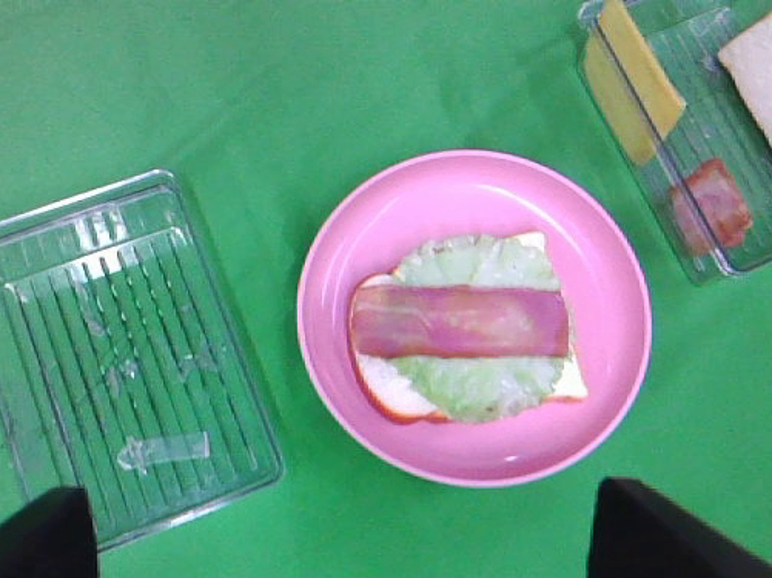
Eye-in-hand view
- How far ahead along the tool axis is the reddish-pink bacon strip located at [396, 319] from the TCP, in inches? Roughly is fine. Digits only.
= 13
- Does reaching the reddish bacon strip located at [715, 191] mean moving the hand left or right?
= right
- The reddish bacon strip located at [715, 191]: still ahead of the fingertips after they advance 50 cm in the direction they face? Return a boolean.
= False
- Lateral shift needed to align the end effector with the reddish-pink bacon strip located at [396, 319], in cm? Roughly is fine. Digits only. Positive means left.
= -4
